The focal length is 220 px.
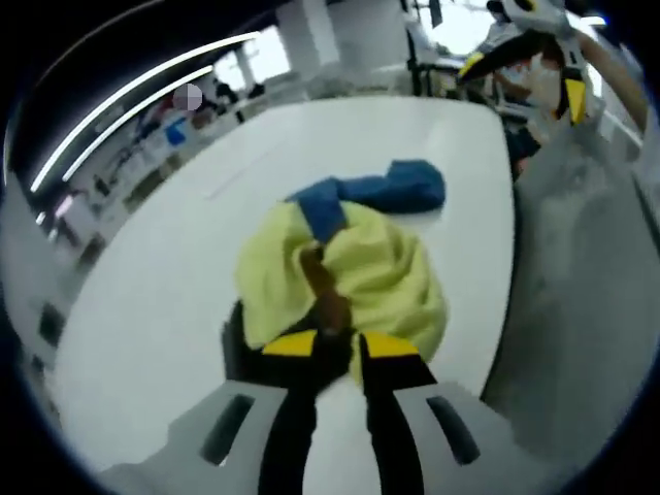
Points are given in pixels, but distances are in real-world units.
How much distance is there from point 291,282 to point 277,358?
10.4 centimetres

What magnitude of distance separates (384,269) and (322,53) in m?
4.504

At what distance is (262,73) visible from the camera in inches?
150.88

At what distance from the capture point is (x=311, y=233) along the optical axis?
0.233m

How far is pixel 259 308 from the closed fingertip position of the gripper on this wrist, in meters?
0.075

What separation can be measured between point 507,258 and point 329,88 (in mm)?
3630

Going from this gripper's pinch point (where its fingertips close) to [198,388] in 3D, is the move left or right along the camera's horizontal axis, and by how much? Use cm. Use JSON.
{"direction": "left", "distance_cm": 15.2}

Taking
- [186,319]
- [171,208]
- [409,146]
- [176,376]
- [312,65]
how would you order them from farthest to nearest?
[312,65] > [171,208] > [409,146] > [186,319] > [176,376]

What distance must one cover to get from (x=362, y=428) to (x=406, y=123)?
23.49 inches

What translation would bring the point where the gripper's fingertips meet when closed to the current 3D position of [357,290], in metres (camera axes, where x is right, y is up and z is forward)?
(0.019, 0.010, 0.053)

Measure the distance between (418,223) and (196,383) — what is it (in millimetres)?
327

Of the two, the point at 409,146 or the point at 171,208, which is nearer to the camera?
the point at 409,146

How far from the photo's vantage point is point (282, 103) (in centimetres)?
209.5

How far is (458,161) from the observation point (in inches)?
12.93

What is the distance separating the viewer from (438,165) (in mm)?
331

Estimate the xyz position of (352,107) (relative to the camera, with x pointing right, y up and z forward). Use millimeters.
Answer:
(52, 480, 684)

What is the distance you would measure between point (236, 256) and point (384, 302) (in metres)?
0.220

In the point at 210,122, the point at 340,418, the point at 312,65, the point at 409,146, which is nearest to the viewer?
the point at 340,418

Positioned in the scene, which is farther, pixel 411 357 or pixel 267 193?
pixel 267 193

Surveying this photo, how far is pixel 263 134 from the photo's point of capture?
2.285 ft

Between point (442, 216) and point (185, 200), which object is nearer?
point (442, 216)

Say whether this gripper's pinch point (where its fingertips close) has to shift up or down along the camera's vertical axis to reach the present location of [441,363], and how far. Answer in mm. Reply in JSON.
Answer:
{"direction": "down", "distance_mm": 51}

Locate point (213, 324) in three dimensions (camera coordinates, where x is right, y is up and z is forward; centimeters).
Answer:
(-14.9, -10.0, 22.1)

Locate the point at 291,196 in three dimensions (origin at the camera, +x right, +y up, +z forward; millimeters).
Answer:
(-65, 64, 301)

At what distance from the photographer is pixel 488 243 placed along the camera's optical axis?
21.0 cm

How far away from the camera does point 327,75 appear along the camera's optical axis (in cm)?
275.1

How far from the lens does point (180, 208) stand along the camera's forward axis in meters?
0.471
